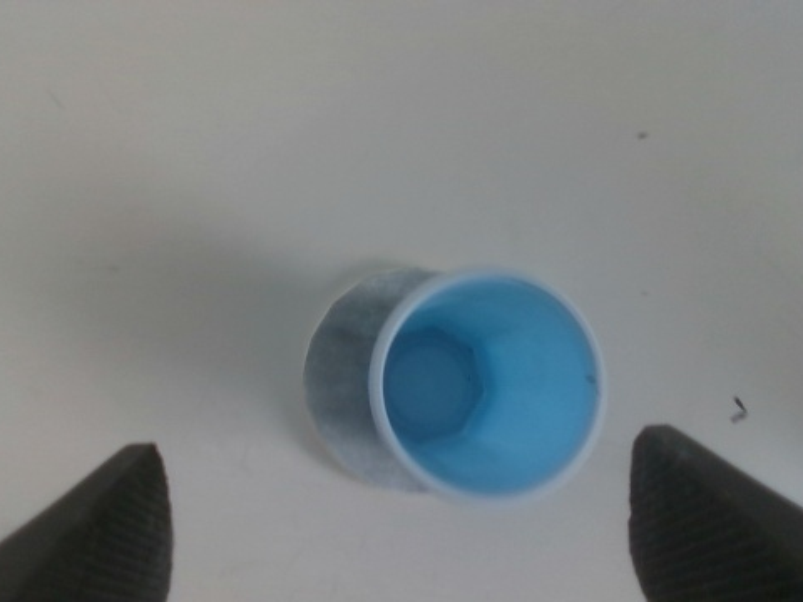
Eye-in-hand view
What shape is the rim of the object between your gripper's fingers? Round, like a circle.
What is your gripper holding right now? Nothing.
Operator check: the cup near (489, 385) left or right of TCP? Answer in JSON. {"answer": "right"}
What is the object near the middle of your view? It is a cup with a blue inside.
